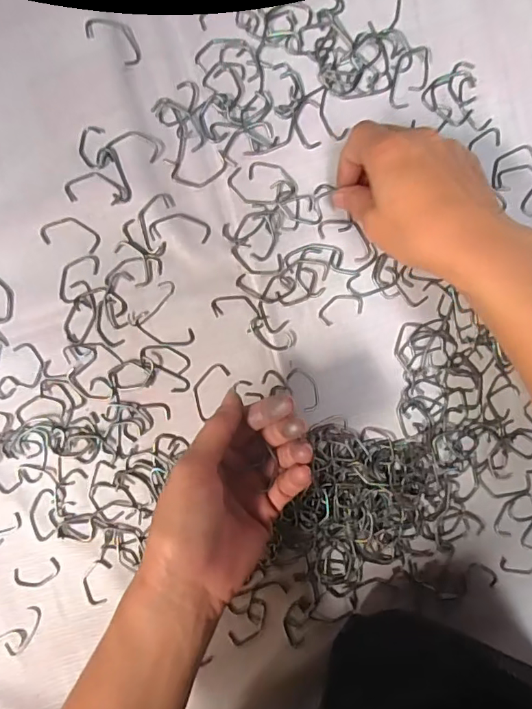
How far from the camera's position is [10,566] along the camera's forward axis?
35.7cm

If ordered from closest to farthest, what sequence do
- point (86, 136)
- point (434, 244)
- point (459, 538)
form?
point (434, 244) → point (86, 136) → point (459, 538)

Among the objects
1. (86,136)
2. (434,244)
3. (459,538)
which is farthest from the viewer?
(459,538)

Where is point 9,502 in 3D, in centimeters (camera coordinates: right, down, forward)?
(-18.3, 10.6, 35.4)

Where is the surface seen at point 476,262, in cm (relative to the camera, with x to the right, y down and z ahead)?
(10.5, -4.6, 24.7)

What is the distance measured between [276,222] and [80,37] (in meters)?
0.179

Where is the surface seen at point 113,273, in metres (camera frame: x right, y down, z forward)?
(-0.107, -0.057, 0.348)

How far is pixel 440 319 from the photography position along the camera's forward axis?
0.360 m

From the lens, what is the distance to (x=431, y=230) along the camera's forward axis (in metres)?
0.256

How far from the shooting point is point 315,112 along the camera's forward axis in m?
0.348

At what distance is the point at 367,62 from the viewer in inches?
13.61

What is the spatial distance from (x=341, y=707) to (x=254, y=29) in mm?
443

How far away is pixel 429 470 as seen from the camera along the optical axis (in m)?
0.362

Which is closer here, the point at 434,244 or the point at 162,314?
the point at 434,244

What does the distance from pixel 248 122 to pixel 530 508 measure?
1.138 feet

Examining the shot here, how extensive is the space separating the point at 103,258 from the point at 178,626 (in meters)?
0.237

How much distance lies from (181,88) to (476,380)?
11.57 inches

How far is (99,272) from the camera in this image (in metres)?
0.347

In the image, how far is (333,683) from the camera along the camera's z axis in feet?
1.012

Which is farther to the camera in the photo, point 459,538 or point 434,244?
point 459,538

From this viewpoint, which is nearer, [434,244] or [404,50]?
[434,244]

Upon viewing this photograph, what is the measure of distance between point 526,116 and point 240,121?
204 mm

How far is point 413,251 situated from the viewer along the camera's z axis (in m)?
0.267
